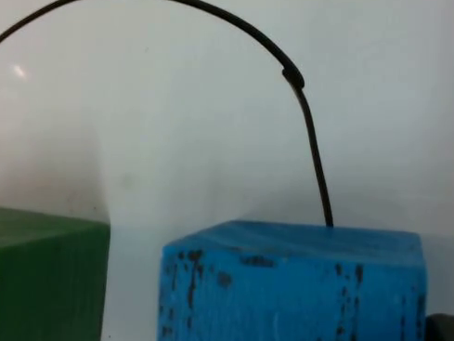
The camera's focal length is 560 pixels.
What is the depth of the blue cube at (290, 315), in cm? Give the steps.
Physical size ≈ 4.6 cm
Edges: (159, 315), (424, 315)
Size in the image = 424 - 159 = 265 px
Distance from the camera = focal length × physical size / size in the image = 560 × 4.6 / 265 = 9.7 cm
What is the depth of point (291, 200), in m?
0.154
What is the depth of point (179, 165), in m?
0.162
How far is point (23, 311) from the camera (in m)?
0.130
